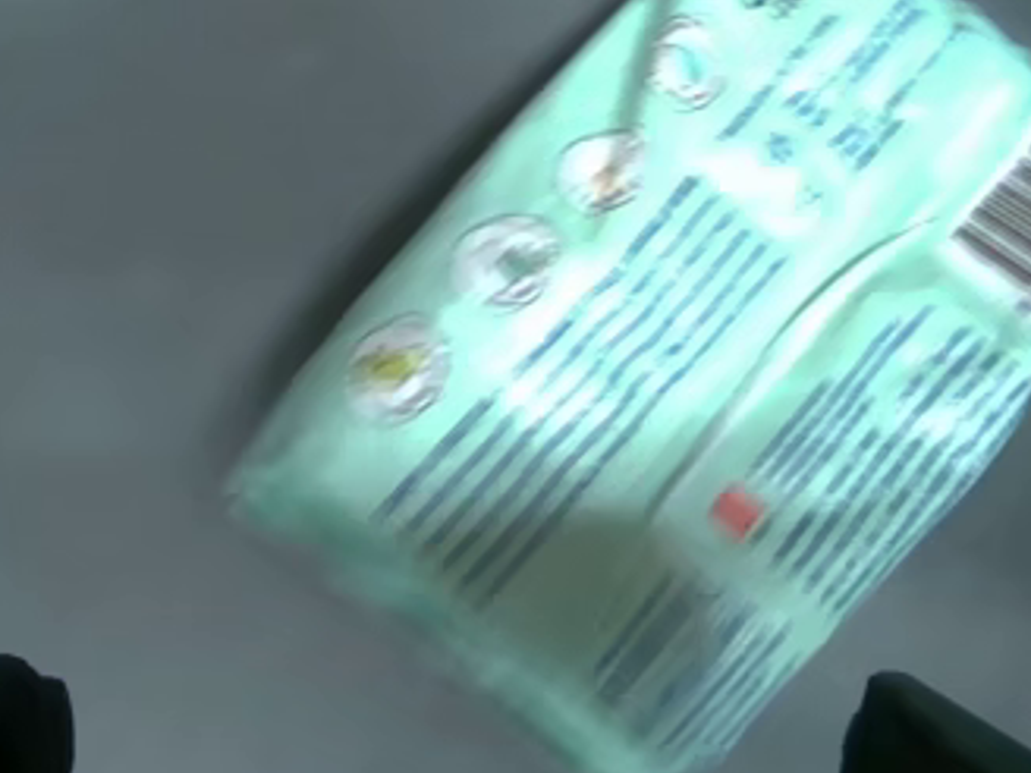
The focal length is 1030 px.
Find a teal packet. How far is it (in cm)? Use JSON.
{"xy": [664, 391], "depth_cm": 12.8}
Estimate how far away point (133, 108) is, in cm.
15.2
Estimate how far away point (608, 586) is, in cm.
12.7
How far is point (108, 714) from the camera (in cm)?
14.9
